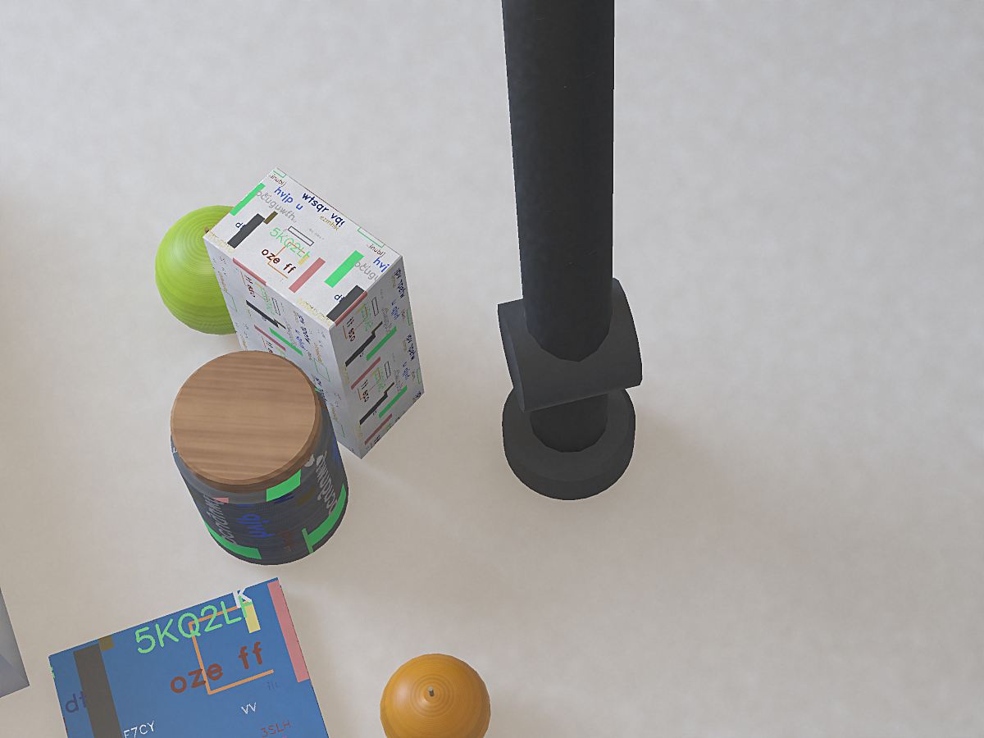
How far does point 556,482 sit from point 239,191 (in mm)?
303

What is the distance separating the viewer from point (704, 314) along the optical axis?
1053 millimetres

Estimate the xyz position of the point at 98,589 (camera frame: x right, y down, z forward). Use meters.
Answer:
(-0.228, 0.127, 0.983)

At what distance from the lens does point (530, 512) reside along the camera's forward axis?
995 millimetres

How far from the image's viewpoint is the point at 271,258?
896mm

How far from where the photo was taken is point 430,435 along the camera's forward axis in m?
1.02

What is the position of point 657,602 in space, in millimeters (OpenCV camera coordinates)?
(94, 133, 966)

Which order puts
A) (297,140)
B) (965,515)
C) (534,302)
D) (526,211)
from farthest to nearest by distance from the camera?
1. (297,140)
2. (965,515)
3. (534,302)
4. (526,211)

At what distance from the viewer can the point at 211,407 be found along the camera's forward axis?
2.975ft

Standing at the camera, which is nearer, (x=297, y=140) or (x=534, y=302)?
(x=534, y=302)

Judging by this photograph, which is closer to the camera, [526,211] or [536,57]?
[536,57]

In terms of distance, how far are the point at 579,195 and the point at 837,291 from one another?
344mm

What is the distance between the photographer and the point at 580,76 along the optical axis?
27.42 inches

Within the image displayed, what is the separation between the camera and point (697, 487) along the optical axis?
99.8cm

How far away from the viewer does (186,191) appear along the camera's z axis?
1.11 m

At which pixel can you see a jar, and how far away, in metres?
(259,457), 0.892 metres

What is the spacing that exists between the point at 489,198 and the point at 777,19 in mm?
242

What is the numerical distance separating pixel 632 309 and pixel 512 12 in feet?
1.32
